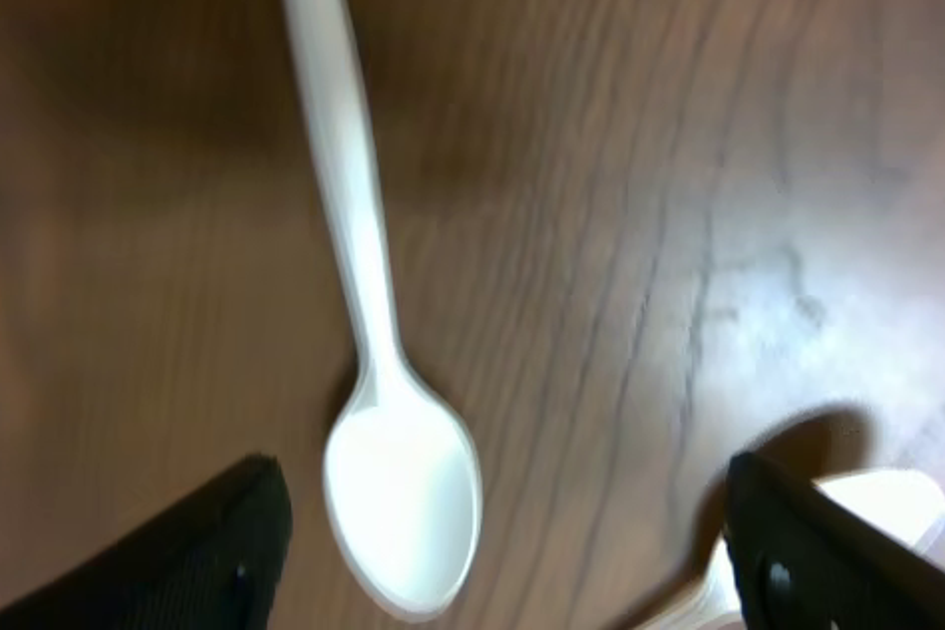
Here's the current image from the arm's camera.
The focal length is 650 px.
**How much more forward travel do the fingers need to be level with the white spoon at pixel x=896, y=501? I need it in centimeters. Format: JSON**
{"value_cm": 5.9}

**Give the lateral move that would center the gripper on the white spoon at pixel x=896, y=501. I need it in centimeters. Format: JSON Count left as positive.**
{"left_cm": -10.7}

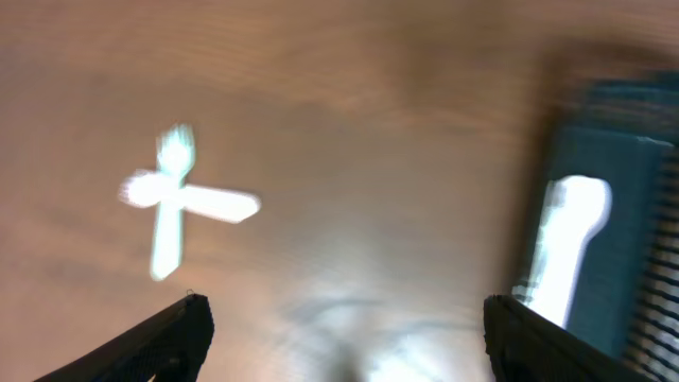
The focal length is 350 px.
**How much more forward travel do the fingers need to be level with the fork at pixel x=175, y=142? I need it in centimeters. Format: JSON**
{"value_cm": 29.7}

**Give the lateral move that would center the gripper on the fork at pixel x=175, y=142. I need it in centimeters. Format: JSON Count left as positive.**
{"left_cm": 18.6}

